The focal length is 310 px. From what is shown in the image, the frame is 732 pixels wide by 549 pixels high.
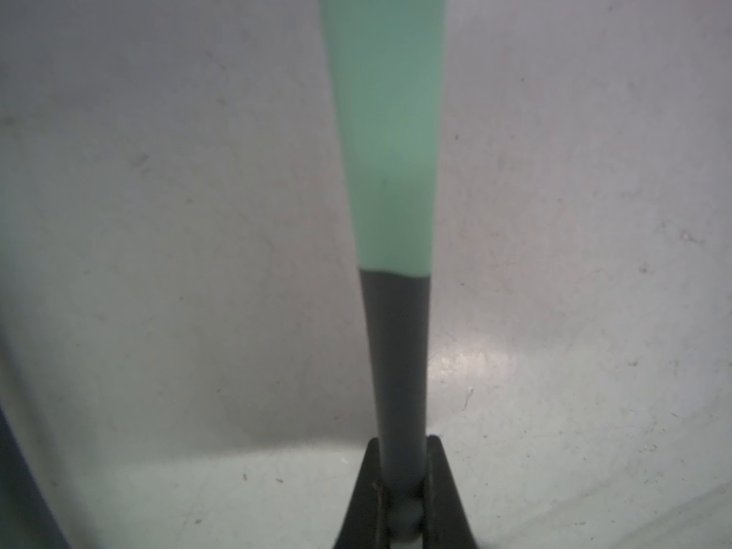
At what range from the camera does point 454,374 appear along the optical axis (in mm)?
95

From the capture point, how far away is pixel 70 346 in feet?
0.272

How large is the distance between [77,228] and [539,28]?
0.111 meters

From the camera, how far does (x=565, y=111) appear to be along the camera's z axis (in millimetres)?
73

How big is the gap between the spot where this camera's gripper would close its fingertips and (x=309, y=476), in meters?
0.033

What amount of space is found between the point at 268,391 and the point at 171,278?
0.037 metres

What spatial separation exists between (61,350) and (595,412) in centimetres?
16.1

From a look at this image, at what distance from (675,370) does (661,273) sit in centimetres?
4.2

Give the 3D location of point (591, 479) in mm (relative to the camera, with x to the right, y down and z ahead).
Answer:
(92, 79, 115)

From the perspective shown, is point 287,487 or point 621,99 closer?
point 621,99

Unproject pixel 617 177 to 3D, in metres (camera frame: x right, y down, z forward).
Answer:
(0.071, -0.026, 0.078)

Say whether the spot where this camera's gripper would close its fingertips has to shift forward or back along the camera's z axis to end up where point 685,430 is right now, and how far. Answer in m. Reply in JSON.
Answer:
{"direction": "forward", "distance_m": 0.017}

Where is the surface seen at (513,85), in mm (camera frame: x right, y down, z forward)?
(36, -43, 71)

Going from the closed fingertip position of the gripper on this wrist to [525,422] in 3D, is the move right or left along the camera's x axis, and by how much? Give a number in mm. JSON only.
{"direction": "right", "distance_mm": 44}

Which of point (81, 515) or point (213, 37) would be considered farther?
point (81, 515)

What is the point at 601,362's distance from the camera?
97 mm

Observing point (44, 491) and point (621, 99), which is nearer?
point (621, 99)

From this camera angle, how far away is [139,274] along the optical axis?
3.12 inches

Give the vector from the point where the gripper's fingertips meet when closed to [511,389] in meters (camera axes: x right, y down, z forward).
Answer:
(0.037, -0.015, 0.004)

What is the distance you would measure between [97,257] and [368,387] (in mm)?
72

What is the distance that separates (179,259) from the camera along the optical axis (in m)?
0.079

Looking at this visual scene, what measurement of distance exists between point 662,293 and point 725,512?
14.1 cm

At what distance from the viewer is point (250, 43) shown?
0.218 feet

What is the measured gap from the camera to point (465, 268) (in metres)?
0.084

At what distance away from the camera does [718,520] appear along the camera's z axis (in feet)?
0.437
